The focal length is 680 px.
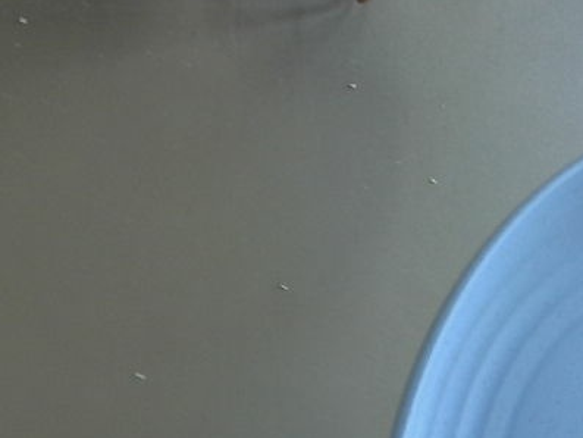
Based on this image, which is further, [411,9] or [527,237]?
[411,9]

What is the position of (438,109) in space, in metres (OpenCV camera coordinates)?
(0.078, -0.058, 0.357)

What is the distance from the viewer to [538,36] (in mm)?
381

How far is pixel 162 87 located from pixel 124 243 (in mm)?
71

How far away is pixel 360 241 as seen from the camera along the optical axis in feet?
1.12

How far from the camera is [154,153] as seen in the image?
30.7cm

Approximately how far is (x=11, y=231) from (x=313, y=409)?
158 mm

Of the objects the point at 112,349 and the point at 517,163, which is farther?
the point at 517,163

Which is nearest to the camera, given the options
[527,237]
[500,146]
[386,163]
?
[527,237]

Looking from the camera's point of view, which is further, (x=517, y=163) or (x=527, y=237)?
(x=517, y=163)

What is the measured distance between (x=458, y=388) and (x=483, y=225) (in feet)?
0.64

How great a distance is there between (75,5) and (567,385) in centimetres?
24.5

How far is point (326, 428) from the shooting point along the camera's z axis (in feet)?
1.09

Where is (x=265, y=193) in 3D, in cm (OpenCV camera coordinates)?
(-1.2, -1.2, 32.4)

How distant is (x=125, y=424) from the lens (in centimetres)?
30.0

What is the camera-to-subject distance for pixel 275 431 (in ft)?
1.06

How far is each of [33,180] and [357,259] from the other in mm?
153

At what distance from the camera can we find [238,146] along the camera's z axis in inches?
12.60

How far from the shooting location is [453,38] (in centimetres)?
36.2

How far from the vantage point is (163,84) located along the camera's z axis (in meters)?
0.31

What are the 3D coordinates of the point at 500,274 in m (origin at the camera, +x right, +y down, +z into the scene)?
(0.056, 0.015, 0.182)

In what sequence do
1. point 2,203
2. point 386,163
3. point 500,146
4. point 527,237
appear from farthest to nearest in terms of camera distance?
1. point 500,146
2. point 386,163
3. point 2,203
4. point 527,237

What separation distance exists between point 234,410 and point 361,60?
18.1cm
